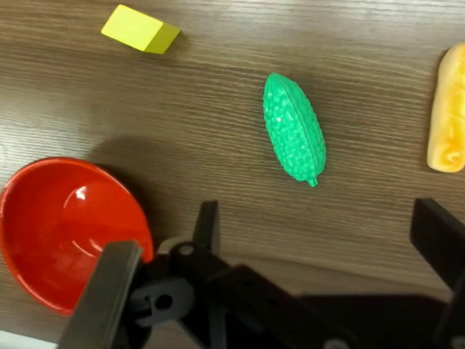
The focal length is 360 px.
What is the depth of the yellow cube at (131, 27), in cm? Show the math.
Actual size: about 5.5 cm
Opposite edges: (109, 18), (170, 44)
Size in pixels = sqrt((170 - 109)^2 + (44 - 18)^2) = 66 px
Depth = focal length * actual size / size in pixels = 360 * 5.5 / 66 = 30.0 cm
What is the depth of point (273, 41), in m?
0.30
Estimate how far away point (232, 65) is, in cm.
31.5
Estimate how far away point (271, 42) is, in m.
0.30
